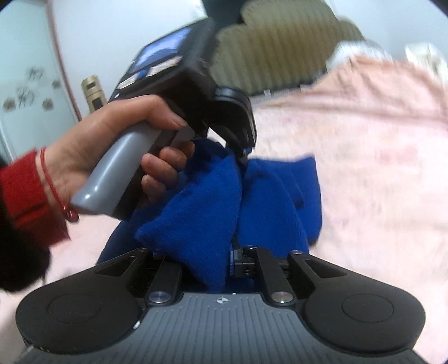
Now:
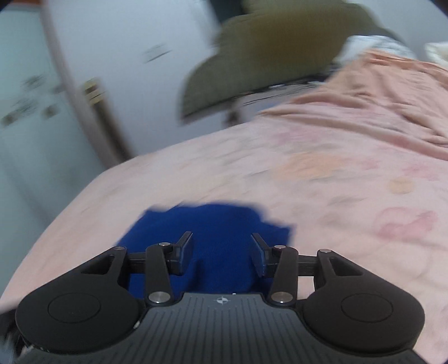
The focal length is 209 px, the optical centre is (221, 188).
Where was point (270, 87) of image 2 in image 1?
[265, 91]
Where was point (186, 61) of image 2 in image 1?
hidden
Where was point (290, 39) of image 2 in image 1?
[283, 48]
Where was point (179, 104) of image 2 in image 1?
hidden
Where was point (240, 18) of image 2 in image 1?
[238, 27]
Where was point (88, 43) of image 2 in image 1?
[92, 42]
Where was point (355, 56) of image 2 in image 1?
[342, 60]
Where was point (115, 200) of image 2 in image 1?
hidden
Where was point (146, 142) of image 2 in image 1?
hidden
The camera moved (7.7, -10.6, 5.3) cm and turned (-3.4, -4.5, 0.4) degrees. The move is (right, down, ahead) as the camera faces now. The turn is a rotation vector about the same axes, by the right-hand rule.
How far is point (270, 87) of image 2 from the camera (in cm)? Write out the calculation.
In image 1: (265, 91)
Lens distortion: too large to triangulate
Depth by eye ≈ 127.4 cm
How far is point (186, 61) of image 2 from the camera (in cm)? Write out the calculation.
In image 1: hidden, so can't triangulate
Depth by eye ≈ 122.8 cm
